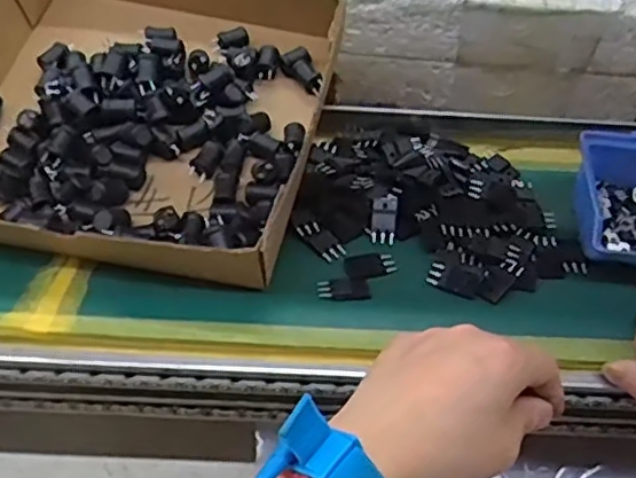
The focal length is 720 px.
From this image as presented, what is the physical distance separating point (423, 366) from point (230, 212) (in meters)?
0.170

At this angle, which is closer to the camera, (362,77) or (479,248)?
(479,248)

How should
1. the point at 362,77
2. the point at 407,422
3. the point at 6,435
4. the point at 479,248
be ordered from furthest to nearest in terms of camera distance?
1. the point at 362,77
2. the point at 6,435
3. the point at 479,248
4. the point at 407,422

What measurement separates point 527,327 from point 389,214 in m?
0.111

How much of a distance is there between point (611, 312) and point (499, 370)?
0.125 metres

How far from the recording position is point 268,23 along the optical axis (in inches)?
20.84

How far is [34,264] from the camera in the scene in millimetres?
433

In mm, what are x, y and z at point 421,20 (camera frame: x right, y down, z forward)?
(80, -168, 551)

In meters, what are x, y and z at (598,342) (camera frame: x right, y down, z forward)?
(0.156, 0.057, 0.390)

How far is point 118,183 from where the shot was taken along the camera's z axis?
0.456 metres

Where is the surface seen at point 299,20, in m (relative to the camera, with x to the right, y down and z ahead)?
(-0.013, -0.157, 0.518)

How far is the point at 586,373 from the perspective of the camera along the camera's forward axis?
1.273 ft

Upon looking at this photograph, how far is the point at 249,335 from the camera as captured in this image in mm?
394

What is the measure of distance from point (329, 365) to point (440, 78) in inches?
12.04

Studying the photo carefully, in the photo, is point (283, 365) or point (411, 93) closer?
point (283, 365)

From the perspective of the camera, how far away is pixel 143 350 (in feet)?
1.293

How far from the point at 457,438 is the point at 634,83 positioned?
39.9 centimetres

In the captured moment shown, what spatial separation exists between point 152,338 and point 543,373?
205mm

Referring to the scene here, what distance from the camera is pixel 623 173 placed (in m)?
0.465

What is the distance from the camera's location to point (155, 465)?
0.466 metres

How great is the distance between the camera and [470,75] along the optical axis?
23.23 inches

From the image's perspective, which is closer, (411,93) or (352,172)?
(352,172)

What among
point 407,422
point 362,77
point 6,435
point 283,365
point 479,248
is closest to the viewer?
point 407,422
